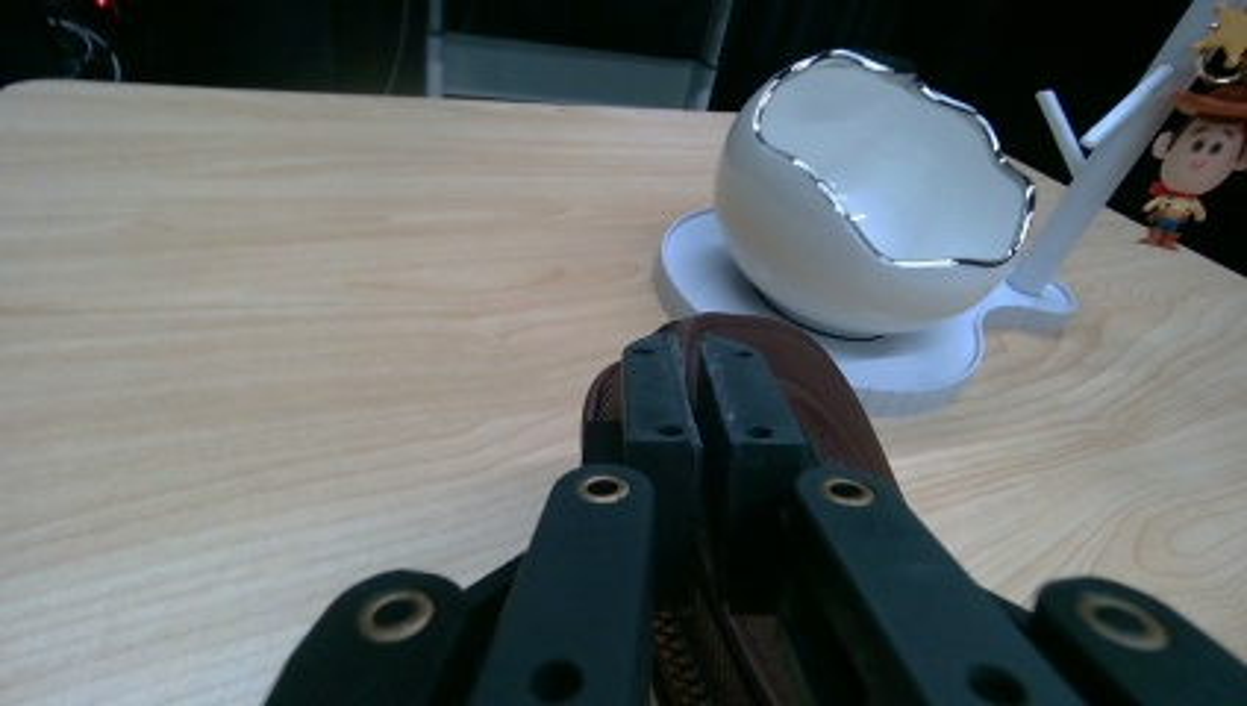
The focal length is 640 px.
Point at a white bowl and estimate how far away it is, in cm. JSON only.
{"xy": [877, 198], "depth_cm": 32.5}
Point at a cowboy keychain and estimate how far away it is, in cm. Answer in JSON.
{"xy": [1201, 151], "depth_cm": 28.7}
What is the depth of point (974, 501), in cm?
24.9
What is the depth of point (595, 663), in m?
0.049
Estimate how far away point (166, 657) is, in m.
0.153
